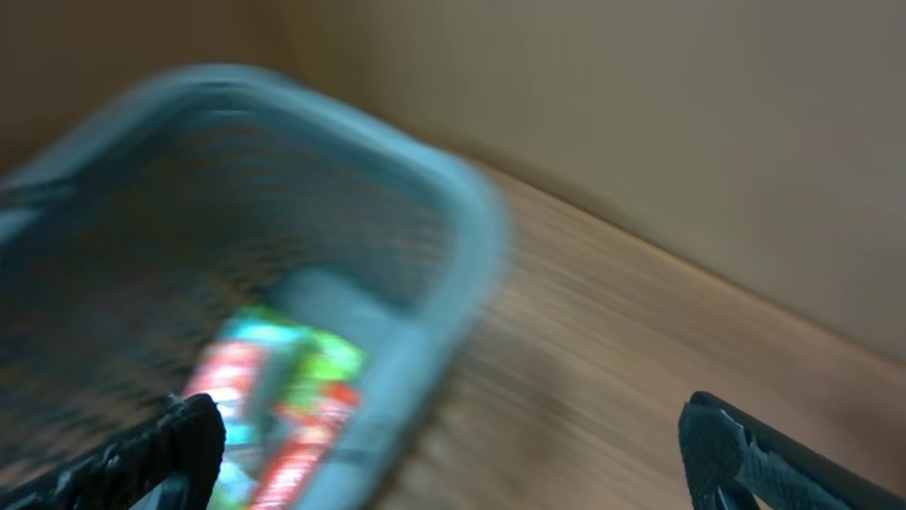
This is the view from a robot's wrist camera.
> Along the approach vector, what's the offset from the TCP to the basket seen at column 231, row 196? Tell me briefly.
13.5 inches from the fingertips.
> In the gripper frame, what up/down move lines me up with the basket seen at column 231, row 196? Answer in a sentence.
Move the gripper 2.7 inches down.
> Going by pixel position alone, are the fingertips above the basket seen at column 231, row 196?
No.
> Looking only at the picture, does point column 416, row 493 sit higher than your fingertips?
No.
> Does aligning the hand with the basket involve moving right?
No
